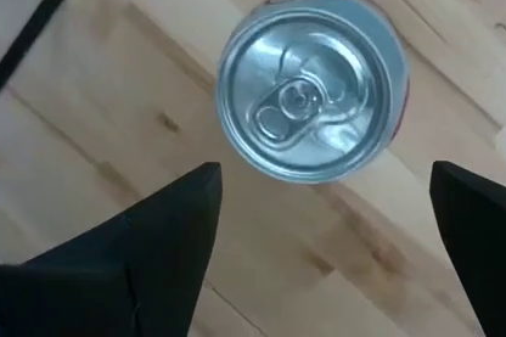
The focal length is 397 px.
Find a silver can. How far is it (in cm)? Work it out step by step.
Position in the image: (311, 95)
Opposite edges: (216, 87), (407, 87)
Span in the image = 407 - 216 = 191 px
True span ≈ 5.9 cm
Distance from the camera = focal length * true span / span in the image = 397 * 5.9 / 191 = 12.3 cm
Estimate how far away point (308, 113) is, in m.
0.12
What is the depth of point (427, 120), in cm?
23.7
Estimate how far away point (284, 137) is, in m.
0.13
